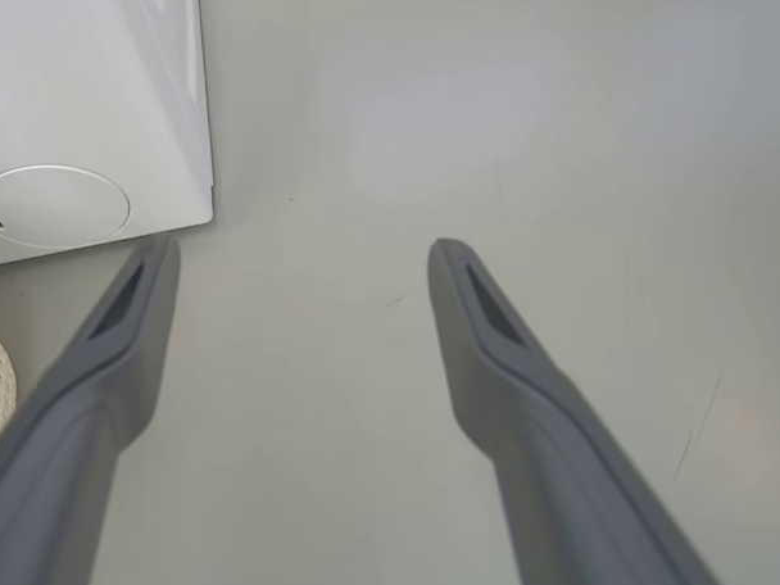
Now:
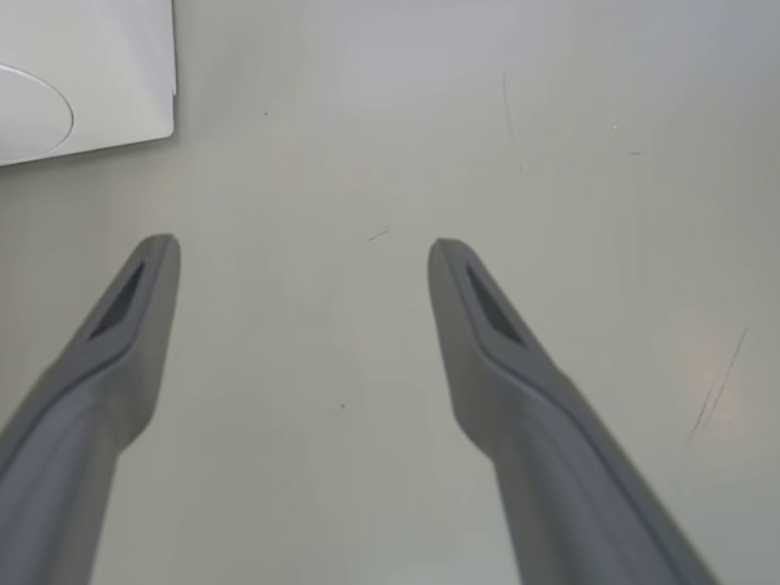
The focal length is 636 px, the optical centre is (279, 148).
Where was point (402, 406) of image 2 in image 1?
[419, 455]
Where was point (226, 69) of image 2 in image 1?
[256, 161]
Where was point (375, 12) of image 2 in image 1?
[384, 107]
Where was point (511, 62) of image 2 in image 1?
[505, 148]
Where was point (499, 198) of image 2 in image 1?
[498, 269]
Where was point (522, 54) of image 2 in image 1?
[514, 141]
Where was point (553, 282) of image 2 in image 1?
[548, 343]
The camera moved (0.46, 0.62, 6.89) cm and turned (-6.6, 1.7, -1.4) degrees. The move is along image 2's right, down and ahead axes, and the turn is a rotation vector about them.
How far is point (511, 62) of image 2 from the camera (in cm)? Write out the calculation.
Match in image 1: (505, 148)
Lens distortion: small
With the camera's turn undone = (505, 148) rotated by (6.6, -1.7, 1.4) degrees = (486, 80)
Parallax in x = 486 − 511 = -25 px
Pixels from centre = 486 − 279 = 207 px
Depth = (focal length × move right − pixels from centre × move ahead) / parallax = (636 × 0.46 − 207 × 6.89) / (-25) = (292.56 − 1426.23) / (-25) = -1133.67 / (-25) = 45.3 cm
